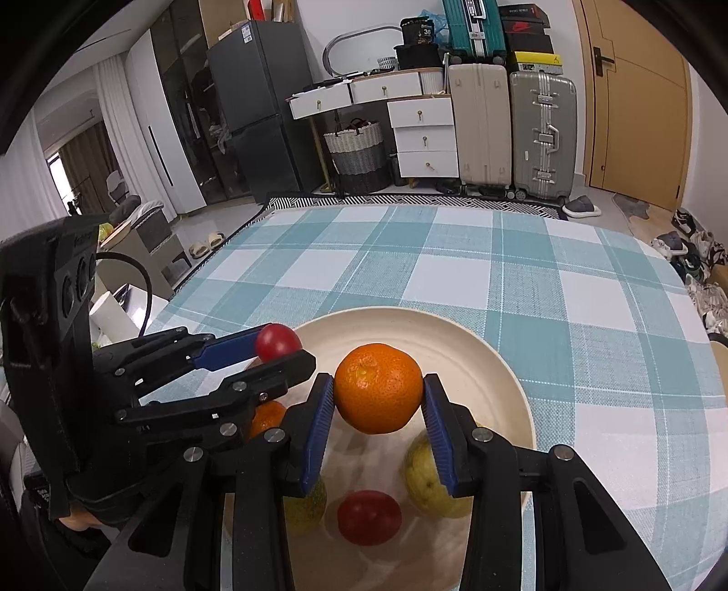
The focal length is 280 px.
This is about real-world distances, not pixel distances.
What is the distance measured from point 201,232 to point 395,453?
2.706 metres

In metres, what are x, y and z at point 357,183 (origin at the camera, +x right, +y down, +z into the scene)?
(-0.134, -0.897, 1.758)

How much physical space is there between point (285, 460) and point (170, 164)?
3514 mm

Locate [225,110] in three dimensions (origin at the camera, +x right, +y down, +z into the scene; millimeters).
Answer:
(-1157, -1557, 1466)

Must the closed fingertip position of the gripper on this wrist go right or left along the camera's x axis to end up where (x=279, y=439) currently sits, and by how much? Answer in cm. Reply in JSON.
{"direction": "left", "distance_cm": 3.0}

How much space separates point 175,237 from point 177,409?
6.110ft

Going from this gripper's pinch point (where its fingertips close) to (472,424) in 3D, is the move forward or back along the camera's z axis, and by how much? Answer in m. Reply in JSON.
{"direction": "back", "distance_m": 0.046}

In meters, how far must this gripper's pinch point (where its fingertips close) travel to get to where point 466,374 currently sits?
0.079

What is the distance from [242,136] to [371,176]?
3.583 feet

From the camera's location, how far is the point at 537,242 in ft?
0.959

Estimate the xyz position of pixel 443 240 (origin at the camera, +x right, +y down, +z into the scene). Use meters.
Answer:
(0.081, -0.090, 0.325)

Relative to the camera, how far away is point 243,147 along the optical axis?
1702mm

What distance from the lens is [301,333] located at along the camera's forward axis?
0.215 m

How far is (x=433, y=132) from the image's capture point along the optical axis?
4.554 feet

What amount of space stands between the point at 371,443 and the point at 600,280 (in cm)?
27.9

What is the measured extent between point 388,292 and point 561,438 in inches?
7.90

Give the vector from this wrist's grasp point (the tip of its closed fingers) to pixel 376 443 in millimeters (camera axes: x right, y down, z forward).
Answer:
(-2, 46, 38)

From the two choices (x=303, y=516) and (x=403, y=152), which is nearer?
(x=303, y=516)

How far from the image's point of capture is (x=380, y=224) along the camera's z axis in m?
0.381

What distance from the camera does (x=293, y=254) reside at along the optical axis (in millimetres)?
365

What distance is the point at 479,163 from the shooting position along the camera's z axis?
1.419 m

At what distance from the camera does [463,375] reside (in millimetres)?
181

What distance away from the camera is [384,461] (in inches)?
6.17

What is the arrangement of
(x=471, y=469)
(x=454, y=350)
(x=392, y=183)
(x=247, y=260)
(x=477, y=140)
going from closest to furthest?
(x=471, y=469) < (x=454, y=350) < (x=247, y=260) < (x=477, y=140) < (x=392, y=183)

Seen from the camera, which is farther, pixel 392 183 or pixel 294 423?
pixel 392 183

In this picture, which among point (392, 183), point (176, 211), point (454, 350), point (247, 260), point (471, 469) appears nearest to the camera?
point (471, 469)

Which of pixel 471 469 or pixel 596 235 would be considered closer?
pixel 471 469
